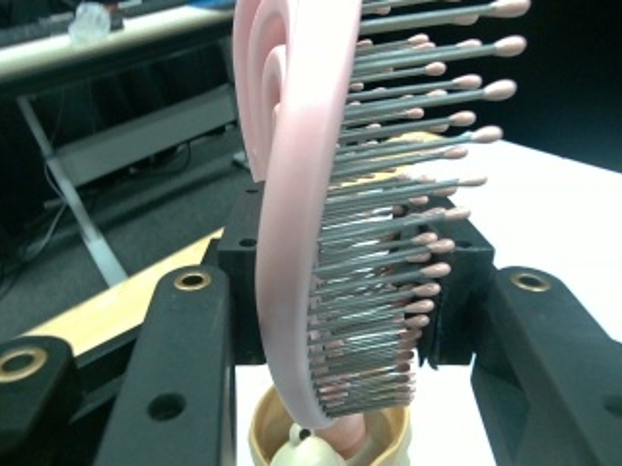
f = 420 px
(1) Give the depth of the spot at pixel [162, 123] relative to the camera.
A: 120in
B: 65in
Solution: B
(2) Tell me the distance from the viewpoint to the spot at pixel [84, 311].
A: 35in
B: 76in
C: 7in
D: 16in
Solution: D
(3) Estimate the distance that separates the spot at pixel [183, 103] and the spot at pixel [162, 123].
A: 24in
B: 8in
C: 14in
D: 5in
Solution: D
